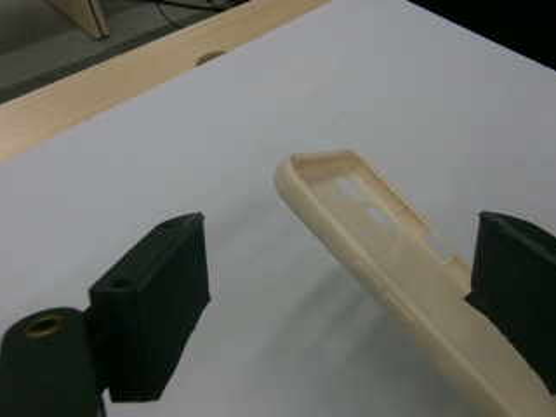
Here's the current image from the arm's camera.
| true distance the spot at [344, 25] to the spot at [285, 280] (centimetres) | 32.6 |
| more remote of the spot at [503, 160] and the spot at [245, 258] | spot at [503, 160] |
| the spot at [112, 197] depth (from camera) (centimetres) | 28.8 |
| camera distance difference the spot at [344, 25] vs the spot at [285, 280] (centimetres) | 18.3 |
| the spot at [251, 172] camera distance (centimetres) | 30.2 |
